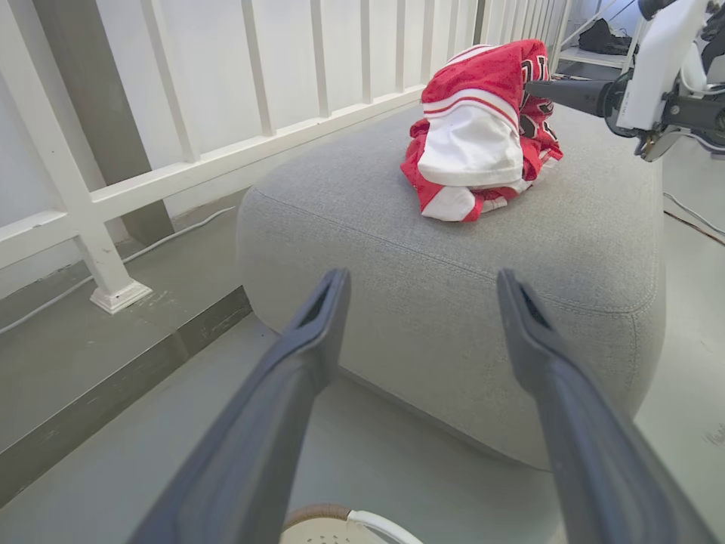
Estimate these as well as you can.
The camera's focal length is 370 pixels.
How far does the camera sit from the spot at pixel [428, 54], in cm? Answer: Roughly 128.5 centimeters.
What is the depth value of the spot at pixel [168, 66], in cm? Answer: It's roughly 60.0 centimeters from the lens.
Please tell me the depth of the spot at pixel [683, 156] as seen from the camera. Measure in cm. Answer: It's roughly 146.2 centimeters from the lens.
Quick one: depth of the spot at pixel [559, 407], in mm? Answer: Its depth is about 67 millimeters.
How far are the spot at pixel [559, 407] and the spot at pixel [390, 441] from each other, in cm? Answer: 52.2 centimeters or so.
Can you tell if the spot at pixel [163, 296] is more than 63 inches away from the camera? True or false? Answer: false
